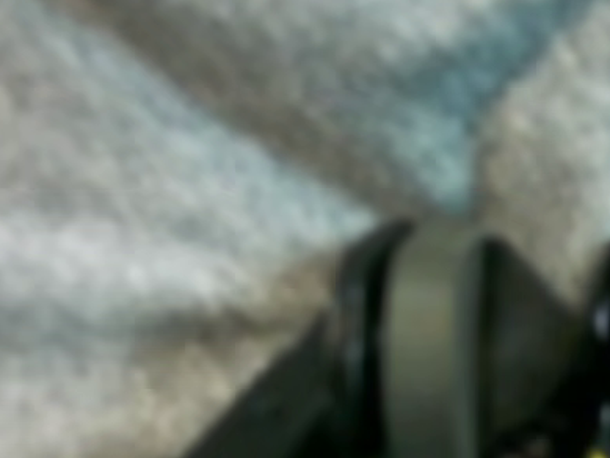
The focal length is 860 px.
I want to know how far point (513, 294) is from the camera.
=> Roughly 103 mm.
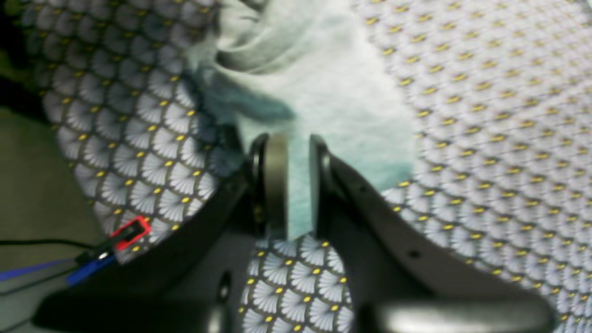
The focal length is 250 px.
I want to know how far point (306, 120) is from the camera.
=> Roughly 205 mm.
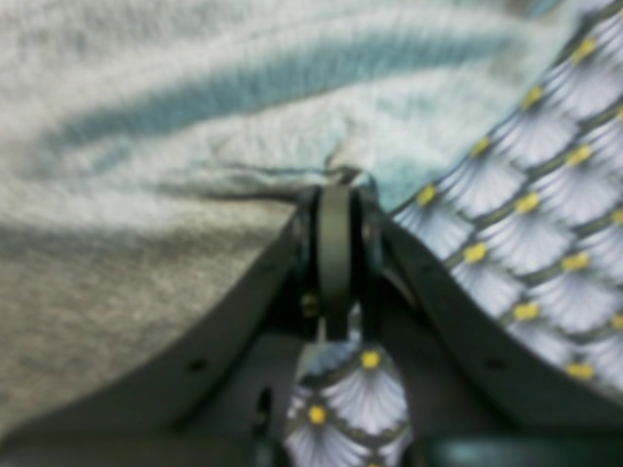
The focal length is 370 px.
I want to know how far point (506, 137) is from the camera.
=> Roughly 131 mm.
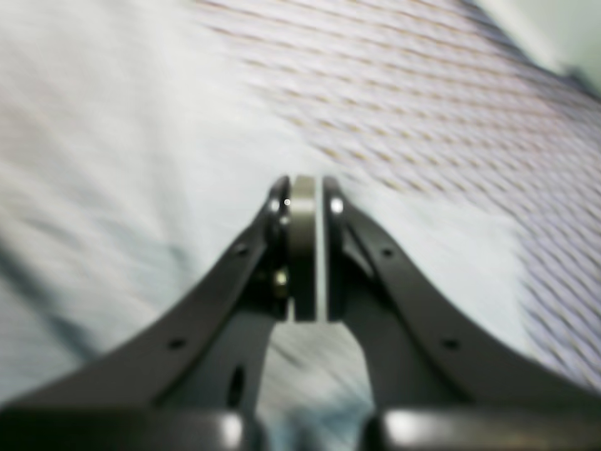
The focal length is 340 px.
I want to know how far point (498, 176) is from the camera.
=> Roughly 322 mm.
